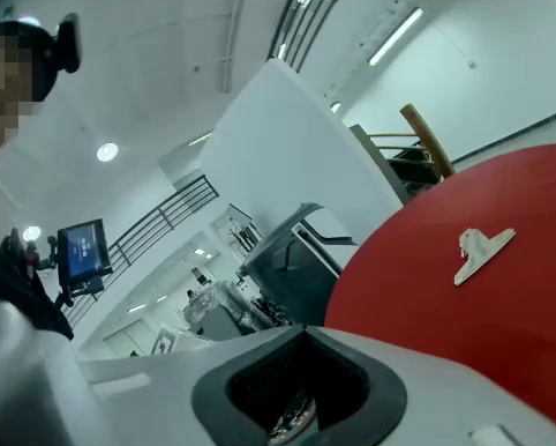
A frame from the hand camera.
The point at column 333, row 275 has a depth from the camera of 3.1 ft.
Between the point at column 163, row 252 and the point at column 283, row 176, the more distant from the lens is the point at column 163, row 252.
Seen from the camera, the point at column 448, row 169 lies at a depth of 5.0 ft.
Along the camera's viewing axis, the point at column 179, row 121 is 14.5 ft out.
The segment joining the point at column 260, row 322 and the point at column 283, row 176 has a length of 4.7 ft.
